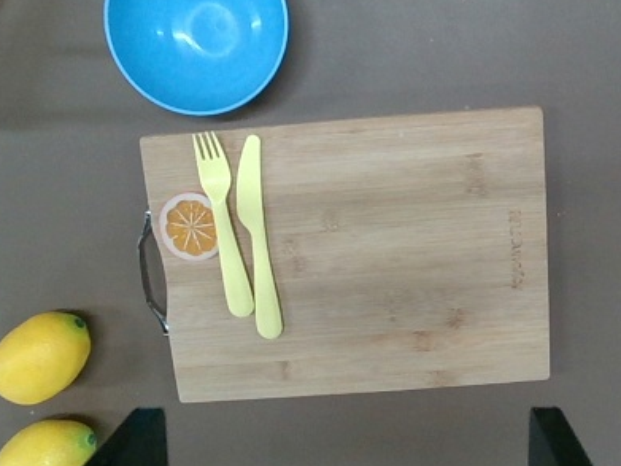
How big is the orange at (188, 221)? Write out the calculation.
Physical size ≈ 5.7 cm
Opposite edges: (188, 193), (188, 260)
Apparent size = 260 - 193 = 67 px
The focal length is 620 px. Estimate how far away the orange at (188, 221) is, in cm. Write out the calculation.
Distance from the camera = focal length × physical size / apparent size = 620 × 5.7 / 67 = 52.7 cm
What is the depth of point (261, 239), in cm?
51.3
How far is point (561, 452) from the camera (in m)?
0.126
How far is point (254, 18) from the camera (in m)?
0.479
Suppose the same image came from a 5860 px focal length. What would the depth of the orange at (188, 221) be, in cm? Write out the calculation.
Distance from the camera = focal length × physical size / apparent size = 5860 × 5.7 / 67 = 498.5 cm
